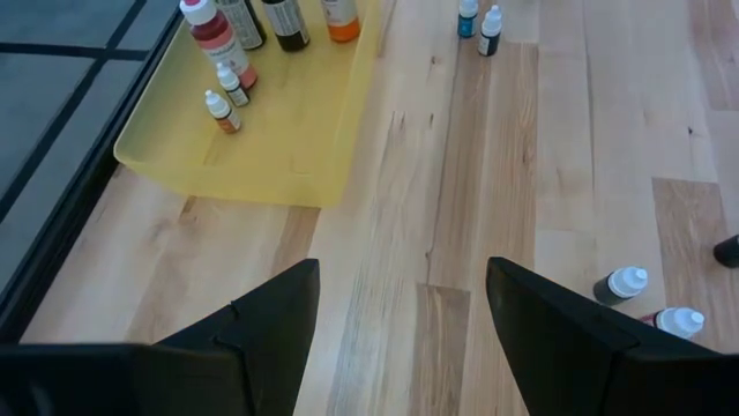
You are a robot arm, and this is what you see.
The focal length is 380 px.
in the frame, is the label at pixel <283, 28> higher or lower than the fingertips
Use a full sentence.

In the frame, the label at pixel <283, 28> appears higher than the fingertips.

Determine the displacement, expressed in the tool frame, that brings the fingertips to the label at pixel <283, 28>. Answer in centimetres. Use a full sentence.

Move 10.3 centimetres to the left, 10.2 centimetres up and 33.0 centimetres forward.

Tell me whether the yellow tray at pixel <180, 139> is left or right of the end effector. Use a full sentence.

To grasp the yellow tray at pixel <180, 139>, the jaws have to slide left.

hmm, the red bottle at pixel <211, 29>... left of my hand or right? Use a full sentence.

To center on the red bottle at pixel <211, 29>, the arm must translate left.

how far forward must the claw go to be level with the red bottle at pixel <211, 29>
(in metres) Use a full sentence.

Looking down the gripper's axis, the fingertips are behind the red bottle at pixel <211, 29> by 0.268 metres.

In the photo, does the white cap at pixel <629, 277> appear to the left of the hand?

No

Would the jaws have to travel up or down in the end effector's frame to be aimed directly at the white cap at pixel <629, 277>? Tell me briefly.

You'd move down.

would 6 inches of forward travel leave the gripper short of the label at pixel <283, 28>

Yes

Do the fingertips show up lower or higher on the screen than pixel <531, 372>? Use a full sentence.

In the 2D image, the fingertips appear higher than pixel <531, 372>.

